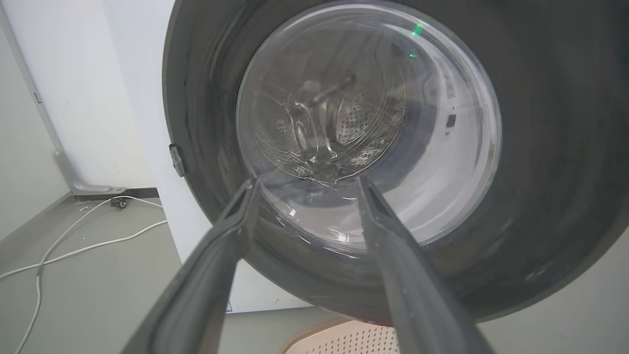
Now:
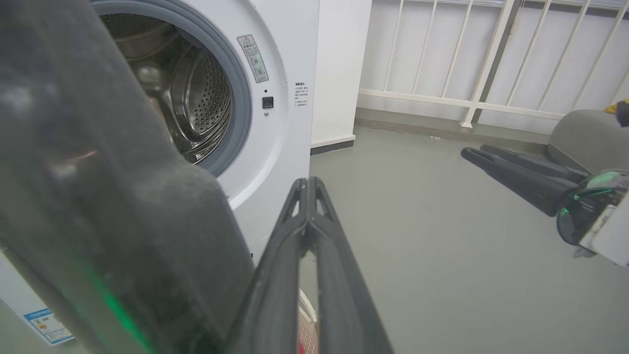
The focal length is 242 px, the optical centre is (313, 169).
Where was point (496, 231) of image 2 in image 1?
out of view
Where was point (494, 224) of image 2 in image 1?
out of view
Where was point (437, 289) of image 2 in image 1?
out of view
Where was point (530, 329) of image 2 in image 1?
out of view
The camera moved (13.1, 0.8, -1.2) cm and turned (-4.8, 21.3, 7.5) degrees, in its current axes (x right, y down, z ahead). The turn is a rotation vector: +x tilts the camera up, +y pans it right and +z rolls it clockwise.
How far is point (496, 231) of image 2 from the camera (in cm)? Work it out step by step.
Match in image 1: out of view, so can't triangulate
Depth by eye ≈ 86.7 cm
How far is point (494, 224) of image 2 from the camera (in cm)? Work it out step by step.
Match in image 1: out of view, so can't triangulate
Depth by eye ≈ 90.4 cm
